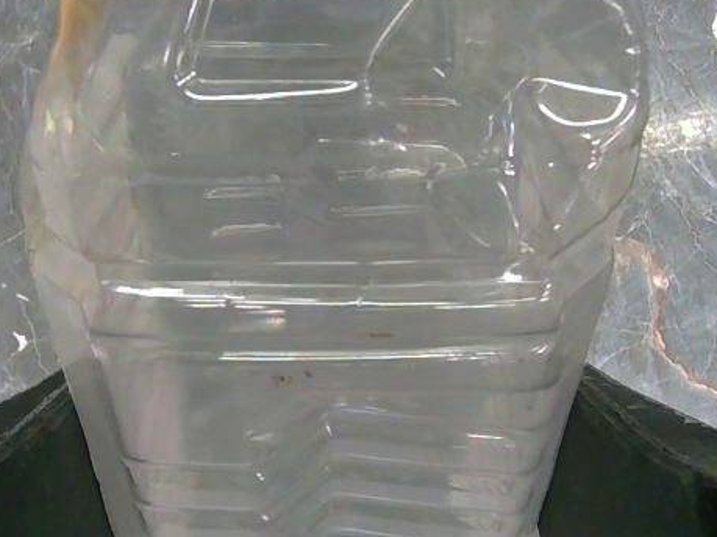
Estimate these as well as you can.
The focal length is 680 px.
The camera is separated from point x=424, y=395 by 91 mm.
The camera's distance to point x=306, y=437 comes out to 93 mm.
The depth at point x=138, y=464 is 97 mm.
Point x=416, y=522 is at a depth of 103 mm.
Looking through the camera, point x=11, y=467 is about 86 mm away.
The depth of point x=266, y=316 is 85 mm.
The vector from point x=11, y=467 to point x=416, y=522 has a length of 58 mm.
Point x=138, y=464 and point x=266, y=316 sit about 33 mm from each other.
